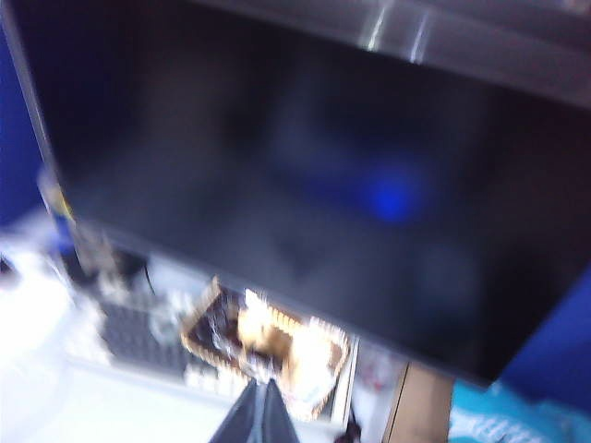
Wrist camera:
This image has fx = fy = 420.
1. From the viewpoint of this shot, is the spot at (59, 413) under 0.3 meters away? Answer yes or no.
No.
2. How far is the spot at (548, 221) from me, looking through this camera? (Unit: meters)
0.346 meters.
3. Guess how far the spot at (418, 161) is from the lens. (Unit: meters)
0.357 meters.
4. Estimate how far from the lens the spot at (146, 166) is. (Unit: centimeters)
50.2 centimeters.
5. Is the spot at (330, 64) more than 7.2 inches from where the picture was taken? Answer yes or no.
Yes.
